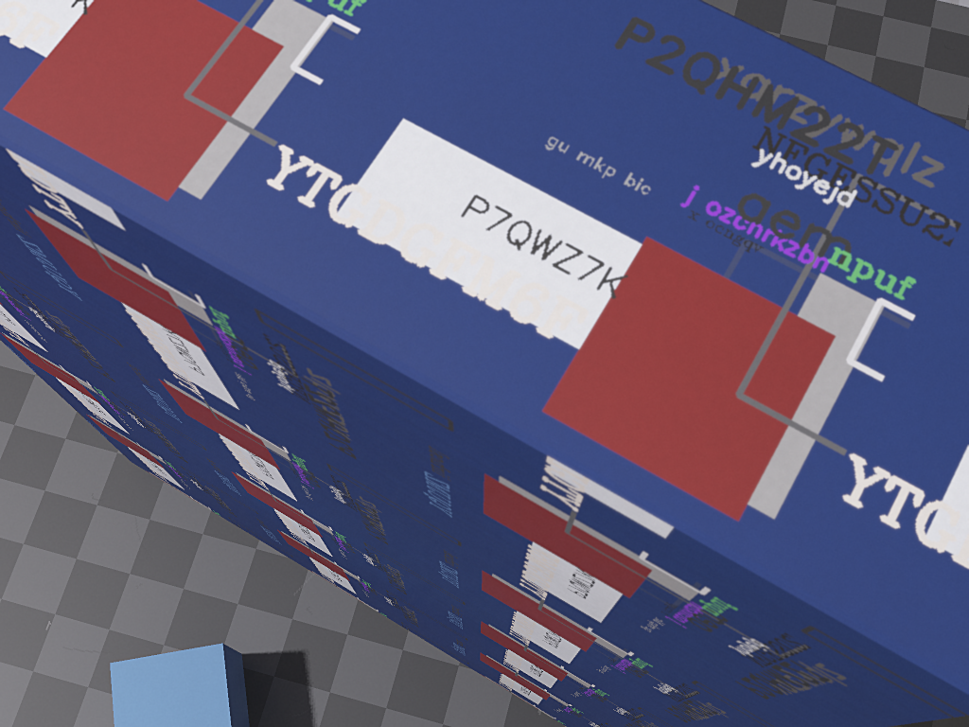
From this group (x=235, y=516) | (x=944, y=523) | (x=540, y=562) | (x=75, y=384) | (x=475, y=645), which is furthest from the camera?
(x=235, y=516)

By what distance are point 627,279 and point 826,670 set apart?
0.048 metres

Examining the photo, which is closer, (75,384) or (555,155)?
(555,155)

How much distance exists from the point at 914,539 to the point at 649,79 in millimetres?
54

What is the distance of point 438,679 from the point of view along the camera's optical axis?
38.2 centimetres

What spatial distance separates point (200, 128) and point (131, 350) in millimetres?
80

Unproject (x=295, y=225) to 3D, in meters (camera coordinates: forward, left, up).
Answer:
(0.122, 0.019, 0.014)

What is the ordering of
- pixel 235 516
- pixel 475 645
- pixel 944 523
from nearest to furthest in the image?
pixel 944 523 → pixel 475 645 → pixel 235 516

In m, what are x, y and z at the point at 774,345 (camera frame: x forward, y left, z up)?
(0.118, -0.028, 0.002)

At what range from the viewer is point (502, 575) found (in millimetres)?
190

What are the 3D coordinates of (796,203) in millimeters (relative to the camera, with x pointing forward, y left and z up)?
(123, -32, 16)

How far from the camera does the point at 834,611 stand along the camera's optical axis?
0.110 meters

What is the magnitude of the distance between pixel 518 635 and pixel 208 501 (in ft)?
0.514

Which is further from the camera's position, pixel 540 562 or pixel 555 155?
pixel 540 562

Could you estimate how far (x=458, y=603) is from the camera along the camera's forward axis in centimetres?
25.3

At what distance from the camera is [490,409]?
0.115 meters

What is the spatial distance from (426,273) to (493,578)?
0.296ft

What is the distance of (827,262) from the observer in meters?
0.121

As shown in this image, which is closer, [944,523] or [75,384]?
[944,523]

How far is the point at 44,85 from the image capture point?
12.7cm

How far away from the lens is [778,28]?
0.463 m

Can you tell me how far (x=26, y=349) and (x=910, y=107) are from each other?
0.714 ft

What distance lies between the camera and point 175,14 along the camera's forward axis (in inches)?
5.11
